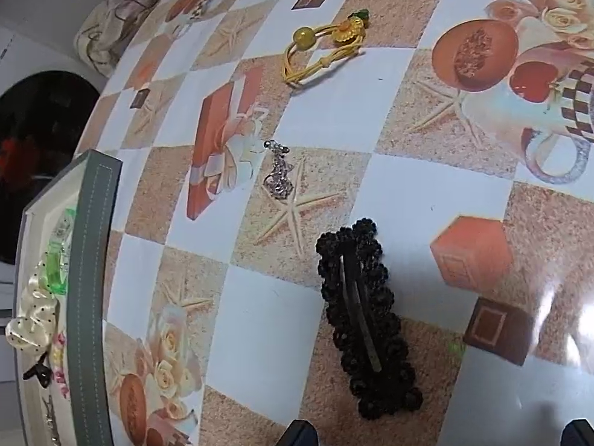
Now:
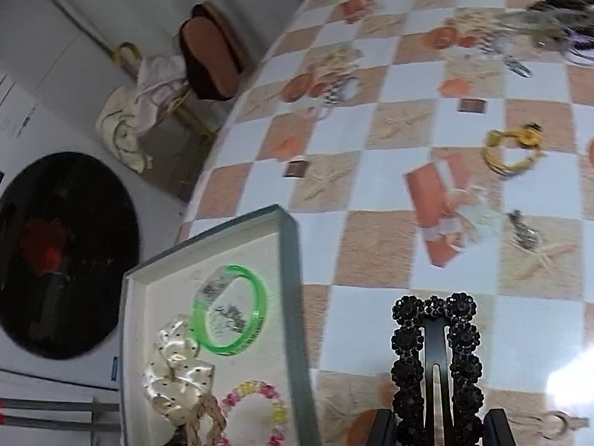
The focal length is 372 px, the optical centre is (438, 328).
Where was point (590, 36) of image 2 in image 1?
out of view
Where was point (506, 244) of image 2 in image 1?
[258, 190]
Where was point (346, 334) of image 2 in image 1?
[123, 289]
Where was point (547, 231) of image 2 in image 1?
[312, 172]
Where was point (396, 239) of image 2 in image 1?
[172, 182]
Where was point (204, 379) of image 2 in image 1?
[50, 317]
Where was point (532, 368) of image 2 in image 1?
[244, 379]
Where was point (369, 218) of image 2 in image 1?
[163, 155]
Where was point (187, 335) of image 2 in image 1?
[43, 274]
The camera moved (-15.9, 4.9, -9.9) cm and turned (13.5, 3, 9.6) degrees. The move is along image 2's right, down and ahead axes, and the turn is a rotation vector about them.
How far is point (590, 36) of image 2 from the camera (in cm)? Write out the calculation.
Same point in image 1: out of view, so can't triangulate
Depth by eye ≈ 29.4 cm
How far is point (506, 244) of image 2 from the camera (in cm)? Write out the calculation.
Same point in image 1: (258, 190)
Lens distortion: too large to triangulate
Depth by eye ≈ 27.0 cm
